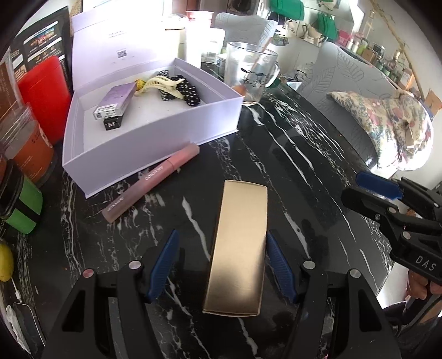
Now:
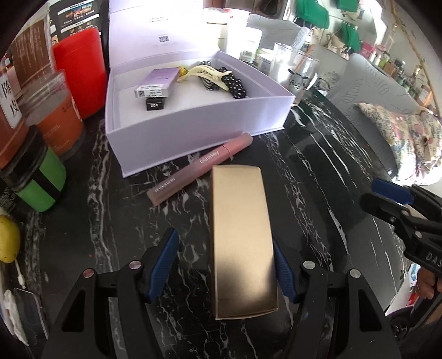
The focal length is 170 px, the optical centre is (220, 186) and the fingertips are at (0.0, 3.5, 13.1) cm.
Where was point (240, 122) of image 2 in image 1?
[189, 132]
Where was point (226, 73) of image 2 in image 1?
[180, 81]
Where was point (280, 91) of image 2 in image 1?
[230, 93]
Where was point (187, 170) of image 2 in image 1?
[134, 188]
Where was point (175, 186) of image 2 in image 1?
[125, 204]
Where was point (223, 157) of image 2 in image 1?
[168, 171]
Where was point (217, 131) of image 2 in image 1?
[167, 144]
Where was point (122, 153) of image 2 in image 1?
[81, 178]
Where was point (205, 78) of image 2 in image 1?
[160, 89]
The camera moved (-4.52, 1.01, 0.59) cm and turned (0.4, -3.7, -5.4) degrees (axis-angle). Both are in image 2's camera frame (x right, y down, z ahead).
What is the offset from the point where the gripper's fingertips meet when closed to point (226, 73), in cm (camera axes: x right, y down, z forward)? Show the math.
Same point in image 1: (180, 81)
Lens distortion: too large to triangulate
Depth ~ 22.9 cm
Right of the camera ~ 1.1 cm
Down from the camera ~ -18.2 cm
Offset = (right, down, depth) - fingertips = (1.1, -18.2, 22.9) - (0.0, 3.5, 13.1) = (1.1, -21.7, 9.8) cm
Between the fingers? no
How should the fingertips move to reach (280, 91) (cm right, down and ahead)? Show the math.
Same point in image 1: (230, 93)
Lens distortion: too large to triangulate
Depth ~ 19.7 cm
Right of the camera ~ 8.4 cm
Down from the camera ~ -13.2 cm
Offset = (right, down, depth) - fingertips = (8.4, -13.2, 19.7) - (0.0, 3.5, 13.1) = (8.4, -16.7, 6.6) cm
Between the fingers? no
